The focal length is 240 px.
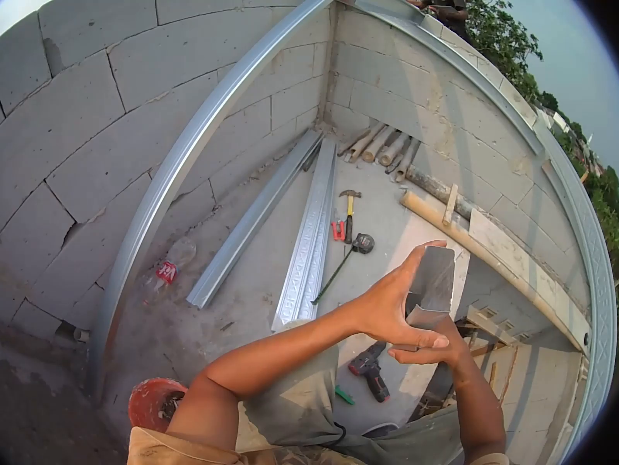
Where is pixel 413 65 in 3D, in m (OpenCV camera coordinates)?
(0.543, -0.811, 0.878)

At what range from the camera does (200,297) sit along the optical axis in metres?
0.726

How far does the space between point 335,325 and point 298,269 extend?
1.860 feet

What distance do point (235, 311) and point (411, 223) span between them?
0.820 m

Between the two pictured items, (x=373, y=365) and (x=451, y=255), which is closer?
(x=451, y=255)

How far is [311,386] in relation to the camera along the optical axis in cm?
32.1

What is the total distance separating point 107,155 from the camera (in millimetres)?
424

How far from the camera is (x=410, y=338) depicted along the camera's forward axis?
0.710 ft

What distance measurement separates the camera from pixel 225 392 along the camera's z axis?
9.88 inches

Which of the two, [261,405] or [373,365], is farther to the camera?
[373,365]

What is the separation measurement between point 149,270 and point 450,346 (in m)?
0.984

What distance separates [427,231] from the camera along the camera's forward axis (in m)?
0.969

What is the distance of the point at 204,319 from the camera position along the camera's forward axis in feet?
2.444

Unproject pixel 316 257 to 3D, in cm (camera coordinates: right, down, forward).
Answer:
(2.6, 9.2, 88.7)

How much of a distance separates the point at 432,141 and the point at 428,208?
1.401 ft

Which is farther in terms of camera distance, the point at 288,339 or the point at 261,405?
the point at 261,405

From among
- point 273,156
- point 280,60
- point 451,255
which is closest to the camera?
point 451,255

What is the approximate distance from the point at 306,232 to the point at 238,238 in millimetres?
260

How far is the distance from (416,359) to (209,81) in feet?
2.796

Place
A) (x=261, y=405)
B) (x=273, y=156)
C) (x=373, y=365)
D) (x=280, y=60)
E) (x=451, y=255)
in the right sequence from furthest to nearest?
(x=273, y=156) > (x=280, y=60) > (x=373, y=365) > (x=261, y=405) > (x=451, y=255)

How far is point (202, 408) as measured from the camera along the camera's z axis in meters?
0.205

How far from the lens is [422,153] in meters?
1.190

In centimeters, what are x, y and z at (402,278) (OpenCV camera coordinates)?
(10.5, 5.2, 25.2)
